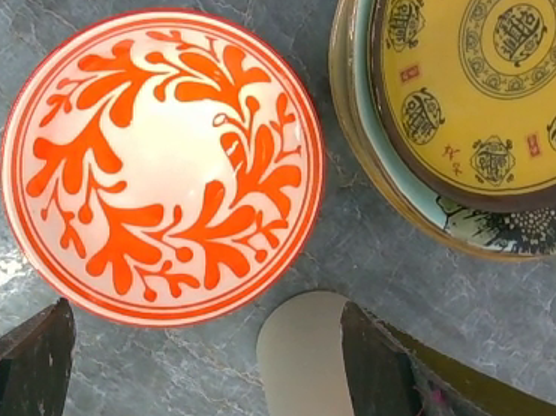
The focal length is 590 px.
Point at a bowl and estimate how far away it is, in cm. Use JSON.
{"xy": [162, 145], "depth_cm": 24.8}
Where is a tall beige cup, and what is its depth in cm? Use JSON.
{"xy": [298, 340], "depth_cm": 25.6}
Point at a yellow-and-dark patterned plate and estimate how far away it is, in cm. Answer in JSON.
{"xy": [532, 48], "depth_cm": 24.8}
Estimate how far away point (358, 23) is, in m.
0.22
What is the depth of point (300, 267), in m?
0.29
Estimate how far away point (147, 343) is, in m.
0.29
